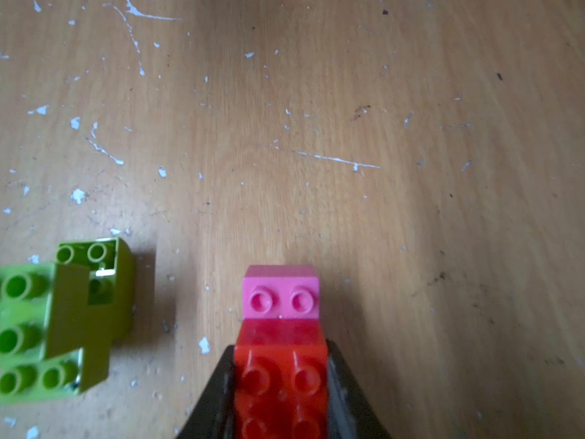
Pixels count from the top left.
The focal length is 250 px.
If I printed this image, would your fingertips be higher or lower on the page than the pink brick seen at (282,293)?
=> lower
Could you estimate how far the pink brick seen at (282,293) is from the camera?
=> approx. 4 inches
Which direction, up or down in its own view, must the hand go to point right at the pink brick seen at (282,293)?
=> up
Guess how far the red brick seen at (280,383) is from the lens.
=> approx. 3 inches
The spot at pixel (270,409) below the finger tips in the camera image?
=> yes
